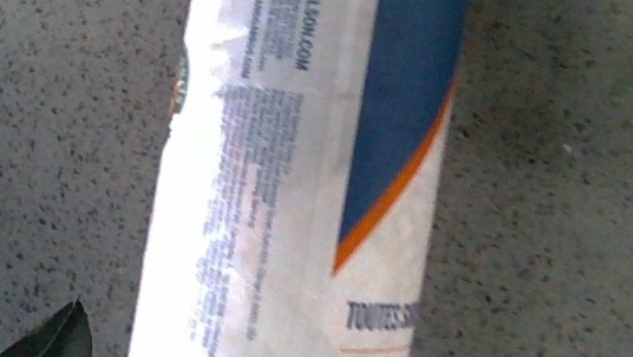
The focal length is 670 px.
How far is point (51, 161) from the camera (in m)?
0.250
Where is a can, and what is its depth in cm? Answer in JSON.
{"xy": [297, 193], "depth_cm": 14.9}
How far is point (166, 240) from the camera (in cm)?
16.3
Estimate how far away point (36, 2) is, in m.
0.260
